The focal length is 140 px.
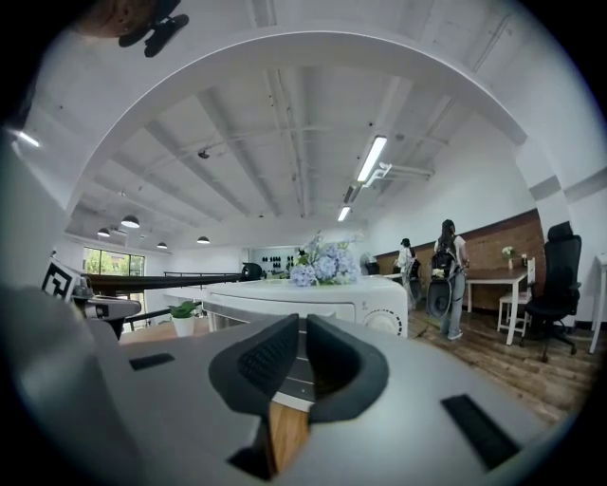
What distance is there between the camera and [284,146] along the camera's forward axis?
250.7cm

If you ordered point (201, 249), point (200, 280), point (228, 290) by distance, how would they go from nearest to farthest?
point (228, 290) → point (200, 280) → point (201, 249)

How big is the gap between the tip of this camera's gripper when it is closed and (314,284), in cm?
13.8

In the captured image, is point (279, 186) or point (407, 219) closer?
point (407, 219)

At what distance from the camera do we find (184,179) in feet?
10.896

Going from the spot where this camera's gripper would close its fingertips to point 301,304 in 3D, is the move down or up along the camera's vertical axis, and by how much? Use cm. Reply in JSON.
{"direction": "down", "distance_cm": 4.0}

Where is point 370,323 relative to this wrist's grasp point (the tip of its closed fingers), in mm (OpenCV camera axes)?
(89, 48, 57)

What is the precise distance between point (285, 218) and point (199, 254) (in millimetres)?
4386

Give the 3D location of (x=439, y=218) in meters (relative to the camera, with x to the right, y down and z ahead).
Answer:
(2.809, -0.554, 2.360)

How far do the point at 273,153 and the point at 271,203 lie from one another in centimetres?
255.6

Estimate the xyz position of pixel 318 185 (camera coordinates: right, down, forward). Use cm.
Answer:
(35.0, -183.0, 421.2)

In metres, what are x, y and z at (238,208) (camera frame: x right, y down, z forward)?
(-2.841, -1.521, 5.523)

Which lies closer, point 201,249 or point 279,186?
point 279,186

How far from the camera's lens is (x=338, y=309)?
0.627 ft

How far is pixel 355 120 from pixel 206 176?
411.4cm

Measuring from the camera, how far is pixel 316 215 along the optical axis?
20.607 feet

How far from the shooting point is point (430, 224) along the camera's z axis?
266.1cm

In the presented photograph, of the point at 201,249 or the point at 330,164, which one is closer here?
the point at 330,164

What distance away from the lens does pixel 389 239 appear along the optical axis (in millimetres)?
4463

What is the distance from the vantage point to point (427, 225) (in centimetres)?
275.1

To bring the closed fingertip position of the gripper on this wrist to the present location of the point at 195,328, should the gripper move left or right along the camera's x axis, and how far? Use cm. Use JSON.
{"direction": "left", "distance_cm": 58.6}

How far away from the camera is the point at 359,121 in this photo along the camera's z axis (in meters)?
2.013

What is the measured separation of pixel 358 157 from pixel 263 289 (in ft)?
11.927

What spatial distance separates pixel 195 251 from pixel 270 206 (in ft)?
13.916

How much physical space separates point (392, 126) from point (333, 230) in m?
4.560

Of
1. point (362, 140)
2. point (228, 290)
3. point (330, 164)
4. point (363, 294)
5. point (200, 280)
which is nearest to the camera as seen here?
point (363, 294)

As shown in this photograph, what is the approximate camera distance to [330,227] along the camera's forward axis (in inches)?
242.55
